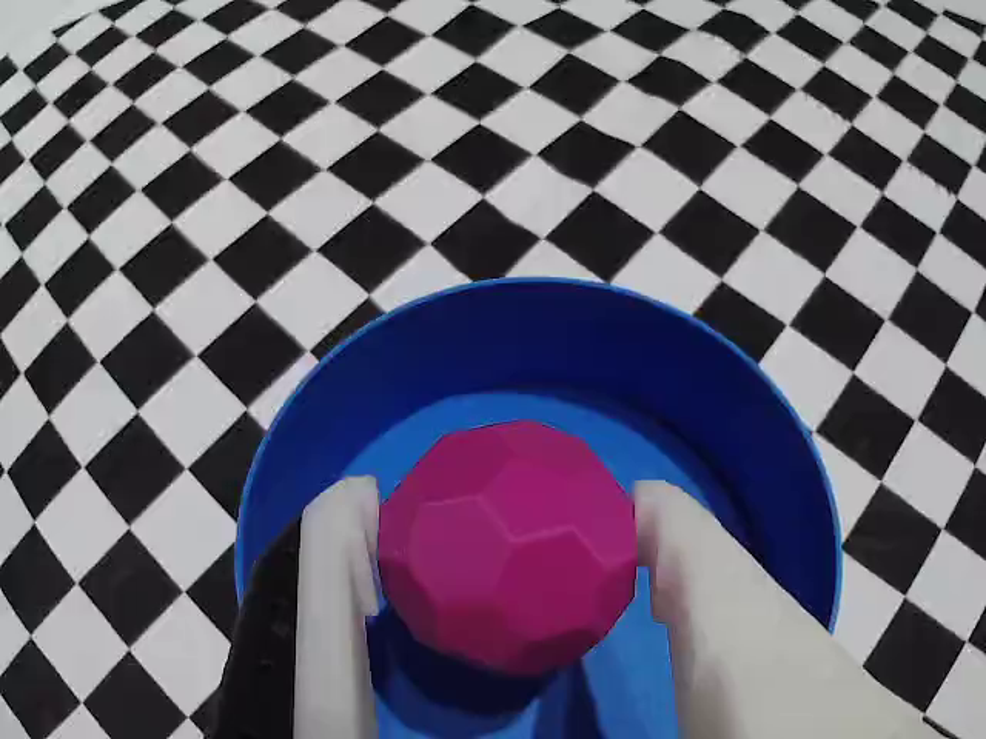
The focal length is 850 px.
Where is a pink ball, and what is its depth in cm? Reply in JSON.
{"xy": [509, 535], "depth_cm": 10.4}
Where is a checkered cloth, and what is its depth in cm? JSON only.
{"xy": [238, 177], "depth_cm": 21.1}
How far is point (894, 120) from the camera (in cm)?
23.6
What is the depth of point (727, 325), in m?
0.195
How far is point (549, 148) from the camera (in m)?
0.220
